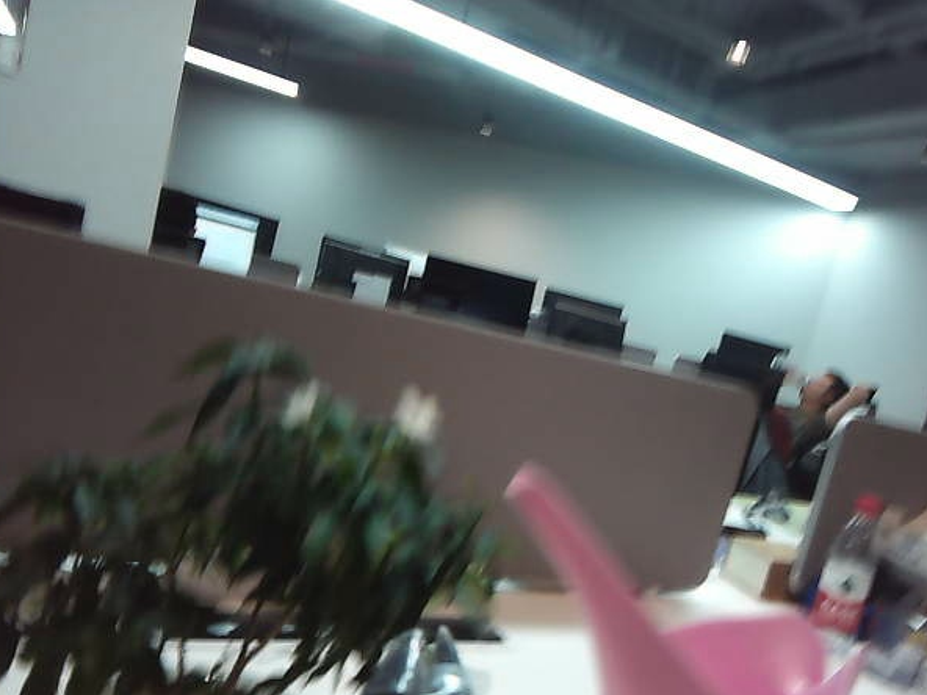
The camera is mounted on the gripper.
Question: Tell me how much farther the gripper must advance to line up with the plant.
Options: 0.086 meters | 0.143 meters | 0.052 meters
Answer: 0.143 meters

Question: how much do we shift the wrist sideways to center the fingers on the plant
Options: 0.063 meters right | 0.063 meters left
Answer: 0.063 meters left

